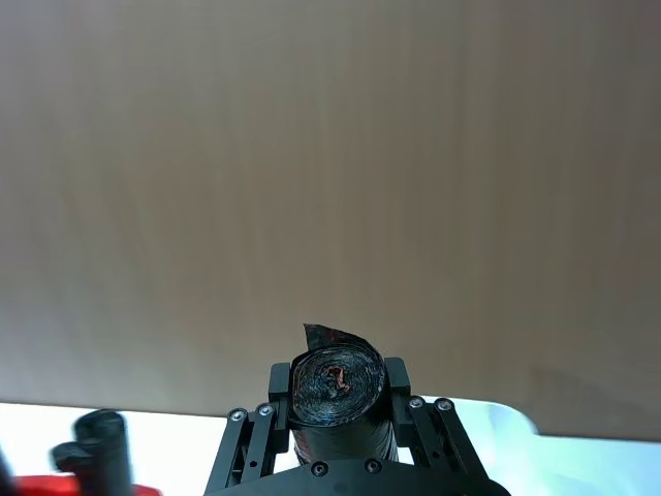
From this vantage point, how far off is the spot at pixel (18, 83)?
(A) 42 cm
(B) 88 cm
(A) 42 cm
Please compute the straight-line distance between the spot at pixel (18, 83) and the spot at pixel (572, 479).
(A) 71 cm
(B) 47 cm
(A) 71 cm
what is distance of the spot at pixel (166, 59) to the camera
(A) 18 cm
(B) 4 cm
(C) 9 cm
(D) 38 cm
(D) 38 cm
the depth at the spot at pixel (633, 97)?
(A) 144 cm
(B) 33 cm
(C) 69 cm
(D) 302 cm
(B) 33 cm
